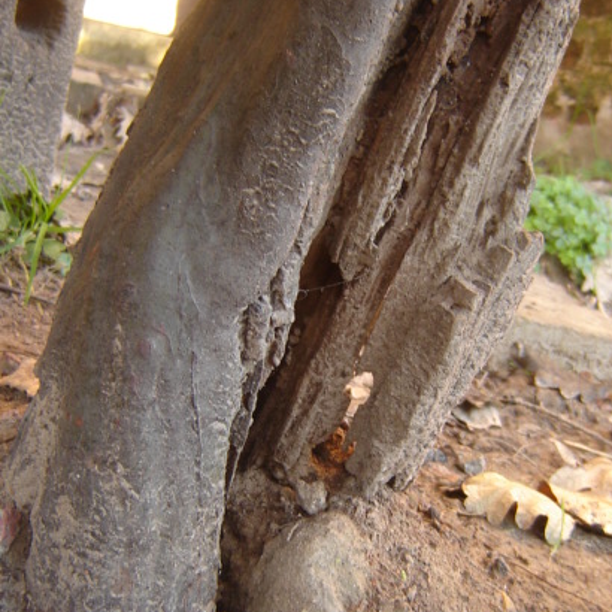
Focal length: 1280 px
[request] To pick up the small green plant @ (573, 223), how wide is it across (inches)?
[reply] My estimate is 4.7 inches.
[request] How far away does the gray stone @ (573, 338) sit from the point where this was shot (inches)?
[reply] The depth is 50.7 inches.
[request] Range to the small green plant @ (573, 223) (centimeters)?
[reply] The small green plant @ (573, 223) sits about 150.8 centimeters away.
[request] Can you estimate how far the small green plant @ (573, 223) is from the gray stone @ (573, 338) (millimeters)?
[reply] About 268 millimeters, straight-line.
